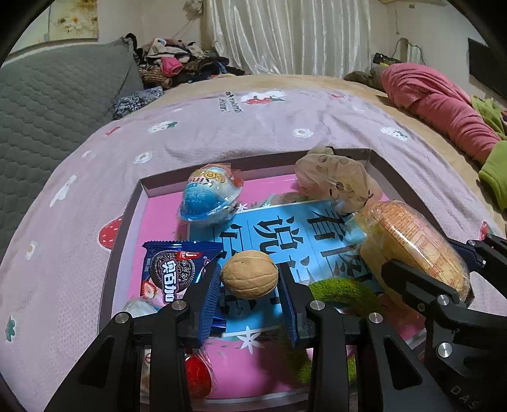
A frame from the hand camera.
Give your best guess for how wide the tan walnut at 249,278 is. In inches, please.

1.2 in

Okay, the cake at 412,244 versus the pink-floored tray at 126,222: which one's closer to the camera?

the cake

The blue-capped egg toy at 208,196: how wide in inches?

1.8 in

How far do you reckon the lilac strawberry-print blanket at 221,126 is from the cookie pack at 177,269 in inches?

11.5 in

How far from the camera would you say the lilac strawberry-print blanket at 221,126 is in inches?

13.3 in

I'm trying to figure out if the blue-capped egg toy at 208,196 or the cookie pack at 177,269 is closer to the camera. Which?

the cookie pack

